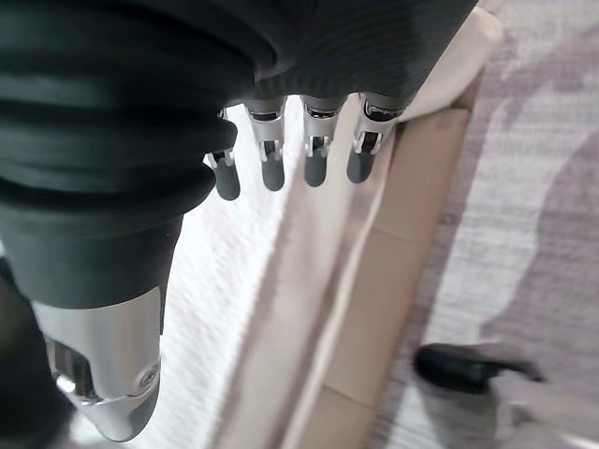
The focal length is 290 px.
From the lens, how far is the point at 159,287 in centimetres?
6.9

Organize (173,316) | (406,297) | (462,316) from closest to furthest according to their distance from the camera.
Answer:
(173,316)
(406,297)
(462,316)

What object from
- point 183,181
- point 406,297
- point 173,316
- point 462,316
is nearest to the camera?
point 183,181

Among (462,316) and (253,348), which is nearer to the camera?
(253,348)

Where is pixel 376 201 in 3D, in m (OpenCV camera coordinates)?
(0.124, -0.050, 0.399)

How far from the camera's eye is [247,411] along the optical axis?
0.289 m

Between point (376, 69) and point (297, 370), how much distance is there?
0.318m

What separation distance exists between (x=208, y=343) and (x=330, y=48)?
247 millimetres

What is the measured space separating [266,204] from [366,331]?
20.7cm

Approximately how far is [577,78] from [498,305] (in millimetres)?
434

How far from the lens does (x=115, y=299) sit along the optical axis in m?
0.060

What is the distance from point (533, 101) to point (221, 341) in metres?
0.679

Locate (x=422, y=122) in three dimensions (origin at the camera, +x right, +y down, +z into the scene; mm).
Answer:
(195, -166, 421)

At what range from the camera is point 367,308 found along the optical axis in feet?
1.213

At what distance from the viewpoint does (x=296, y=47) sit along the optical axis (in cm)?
6.4

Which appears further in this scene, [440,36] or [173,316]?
[173,316]

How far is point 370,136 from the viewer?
13.9 centimetres

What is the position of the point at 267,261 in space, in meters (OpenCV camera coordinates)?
(-0.017, 0.021, 0.275)

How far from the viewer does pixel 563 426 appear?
0.931 ft

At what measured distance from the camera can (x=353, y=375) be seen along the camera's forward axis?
35.2cm

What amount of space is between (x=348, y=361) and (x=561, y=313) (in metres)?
0.374

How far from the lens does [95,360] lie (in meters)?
0.063

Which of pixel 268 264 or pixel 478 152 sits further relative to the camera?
pixel 478 152
